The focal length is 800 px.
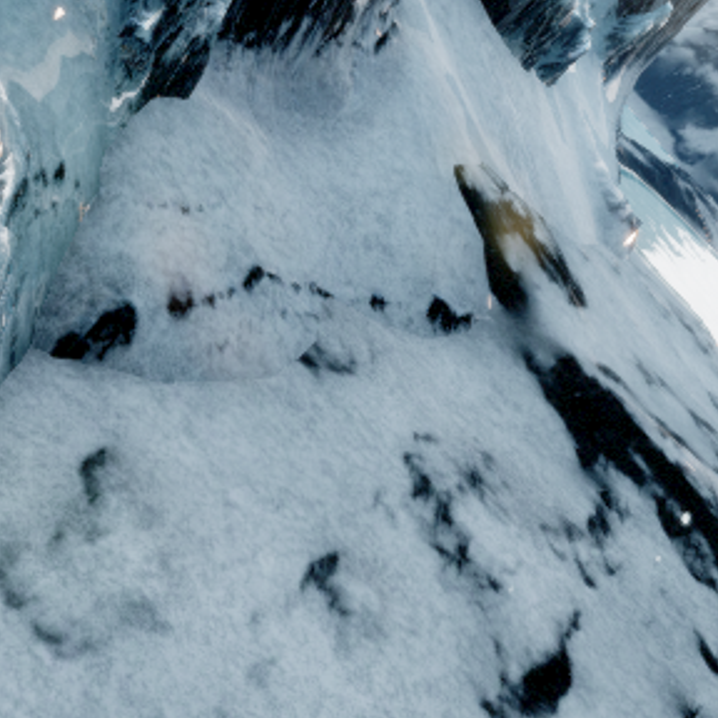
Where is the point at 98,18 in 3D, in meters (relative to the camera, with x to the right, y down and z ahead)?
(-1.20, -1.58, 3.50)

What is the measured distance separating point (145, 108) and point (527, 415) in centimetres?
408

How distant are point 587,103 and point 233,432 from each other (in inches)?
508

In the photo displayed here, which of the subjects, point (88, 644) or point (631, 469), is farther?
point (631, 469)

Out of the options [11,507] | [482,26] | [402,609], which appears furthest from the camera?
[482,26]

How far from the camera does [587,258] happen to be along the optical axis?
1116cm

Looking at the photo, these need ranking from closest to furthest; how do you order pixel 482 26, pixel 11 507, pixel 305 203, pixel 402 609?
pixel 11 507 → pixel 402 609 → pixel 305 203 → pixel 482 26

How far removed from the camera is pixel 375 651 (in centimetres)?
410

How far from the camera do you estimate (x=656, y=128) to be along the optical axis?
41.1m

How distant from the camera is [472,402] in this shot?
6.33 m

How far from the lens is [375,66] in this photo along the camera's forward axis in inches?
277

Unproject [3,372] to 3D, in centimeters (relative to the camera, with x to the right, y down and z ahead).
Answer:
(-151, 3, 346)

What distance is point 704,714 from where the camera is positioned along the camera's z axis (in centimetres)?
589

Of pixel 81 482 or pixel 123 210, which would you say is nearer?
pixel 81 482

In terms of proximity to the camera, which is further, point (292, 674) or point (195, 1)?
point (195, 1)

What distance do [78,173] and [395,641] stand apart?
2746 mm

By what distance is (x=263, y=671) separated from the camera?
3618mm

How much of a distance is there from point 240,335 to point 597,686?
3075 mm

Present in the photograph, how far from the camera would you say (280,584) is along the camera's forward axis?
3.94m

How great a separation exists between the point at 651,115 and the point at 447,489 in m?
42.0

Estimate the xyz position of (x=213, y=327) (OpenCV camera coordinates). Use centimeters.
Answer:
(-80, -21, 443)

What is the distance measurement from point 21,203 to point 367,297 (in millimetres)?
3190

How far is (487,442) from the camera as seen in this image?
6054 millimetres
